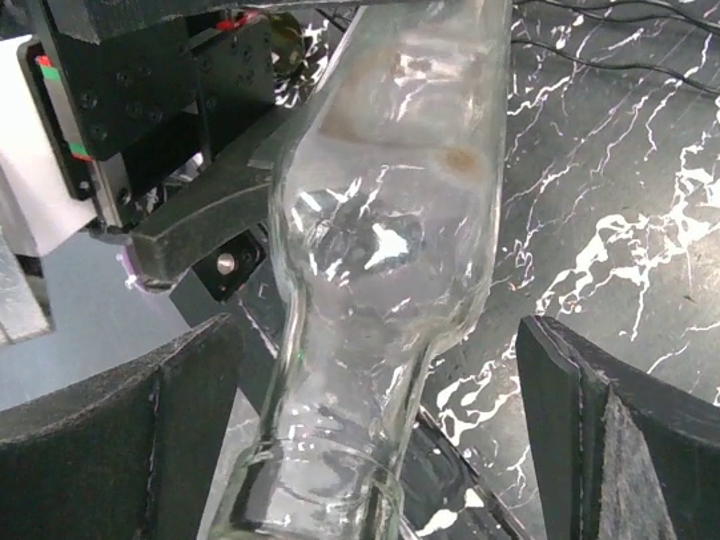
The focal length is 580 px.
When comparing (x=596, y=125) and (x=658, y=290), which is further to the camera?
(x=596, y=125)

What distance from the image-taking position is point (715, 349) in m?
0.373

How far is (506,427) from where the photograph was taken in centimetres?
43.8

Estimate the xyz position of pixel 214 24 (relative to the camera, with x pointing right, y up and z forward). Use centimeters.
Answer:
(-5.4, 9.2, 21.9)

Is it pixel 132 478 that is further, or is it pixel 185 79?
pixel 185 79

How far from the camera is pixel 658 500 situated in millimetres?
66

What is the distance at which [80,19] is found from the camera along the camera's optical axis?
0.479ft

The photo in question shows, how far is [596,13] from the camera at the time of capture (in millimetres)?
422

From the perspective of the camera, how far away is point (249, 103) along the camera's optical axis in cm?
24.0

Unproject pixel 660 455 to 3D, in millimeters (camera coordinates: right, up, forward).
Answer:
(35, -22, 65)

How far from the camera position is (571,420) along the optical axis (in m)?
0.099

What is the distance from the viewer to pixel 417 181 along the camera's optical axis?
14.1 cm

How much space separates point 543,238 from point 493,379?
0.116 meters

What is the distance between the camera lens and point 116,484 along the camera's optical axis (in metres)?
0.090

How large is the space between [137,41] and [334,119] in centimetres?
7.0

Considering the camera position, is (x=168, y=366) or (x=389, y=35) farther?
(x=389, y=35)

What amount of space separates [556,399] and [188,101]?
16.1 cm

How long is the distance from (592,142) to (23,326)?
389mm

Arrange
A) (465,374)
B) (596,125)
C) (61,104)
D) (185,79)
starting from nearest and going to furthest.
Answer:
(61,104)
(185,79)
(596,125)
(465,374)

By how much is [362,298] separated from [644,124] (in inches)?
14.20

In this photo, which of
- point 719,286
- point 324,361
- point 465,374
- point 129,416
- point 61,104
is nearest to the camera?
point 129,416

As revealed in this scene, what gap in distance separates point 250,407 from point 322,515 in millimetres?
455

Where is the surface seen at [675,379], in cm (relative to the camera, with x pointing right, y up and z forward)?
(22.0, -7.7, 38.4)
